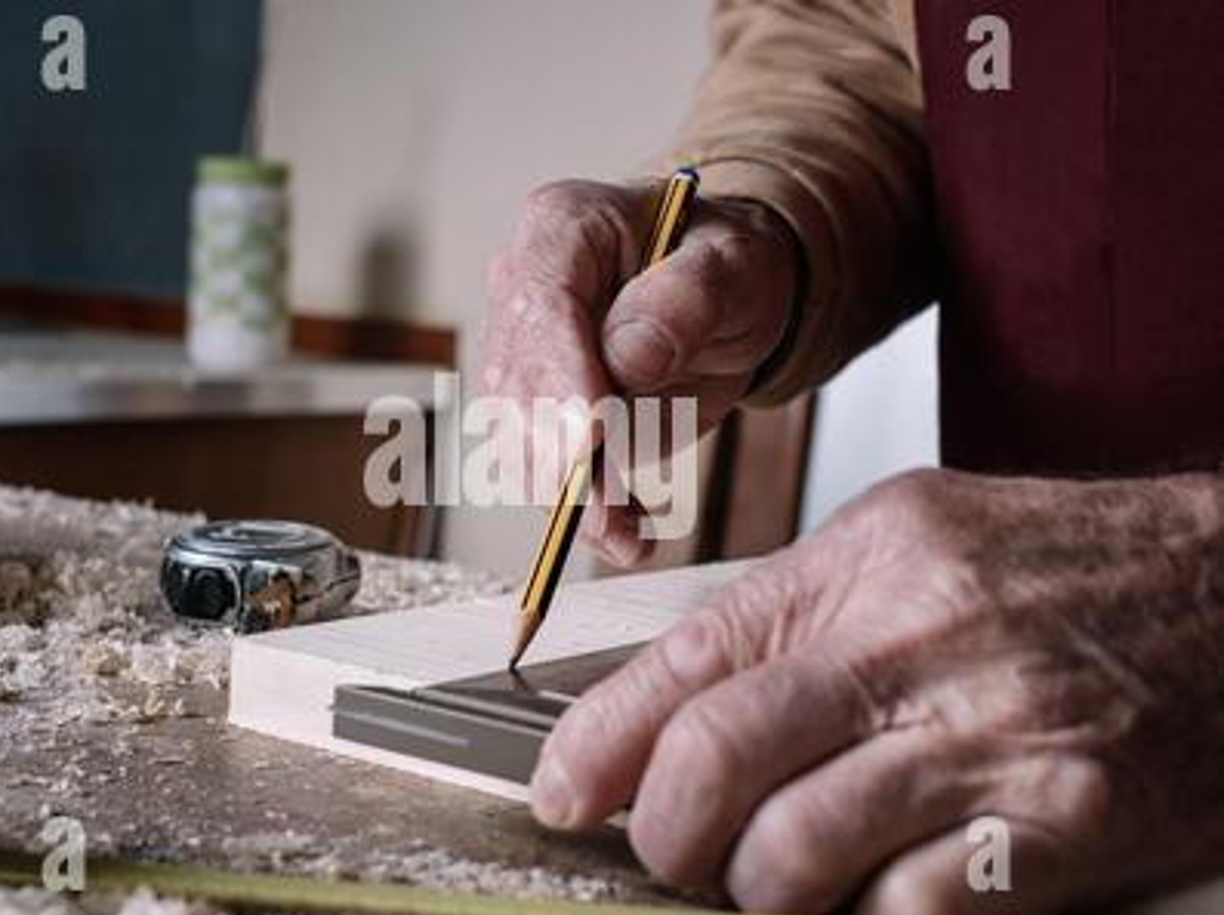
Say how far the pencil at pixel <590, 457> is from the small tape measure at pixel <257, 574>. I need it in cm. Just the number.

16.7

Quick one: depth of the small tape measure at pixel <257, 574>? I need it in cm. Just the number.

101.6

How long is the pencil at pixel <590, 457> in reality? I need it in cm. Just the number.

16.5

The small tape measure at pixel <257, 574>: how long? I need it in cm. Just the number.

7.0

